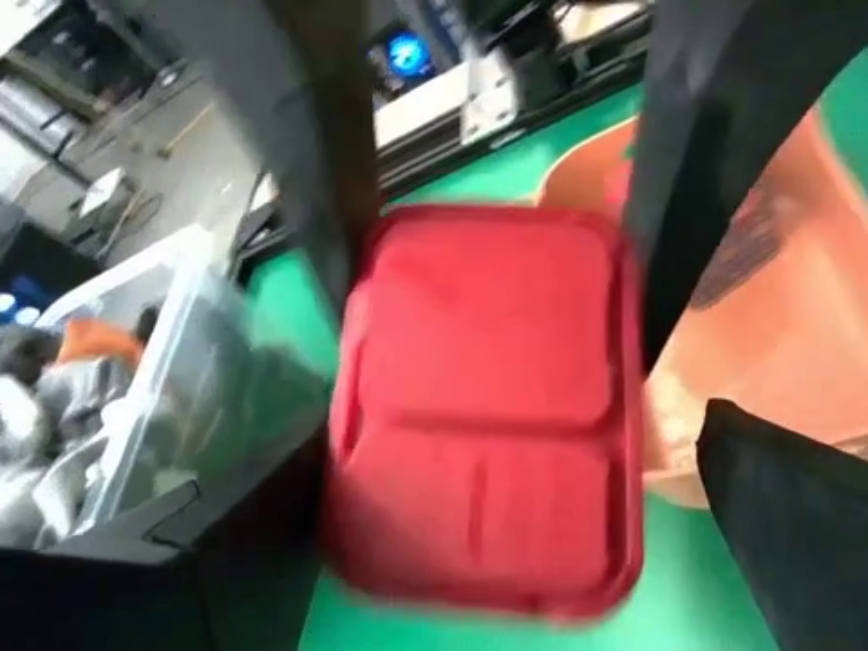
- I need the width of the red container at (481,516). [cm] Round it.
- The real-world width of the red container at (481,516) is close to 5 cm.
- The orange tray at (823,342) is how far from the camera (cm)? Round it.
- As far as I can tell, the orange tray at (823,342) is 28 cm from the camera.
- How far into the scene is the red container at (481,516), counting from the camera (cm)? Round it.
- The scene depth at the red container at (481,516) is 8 cm.
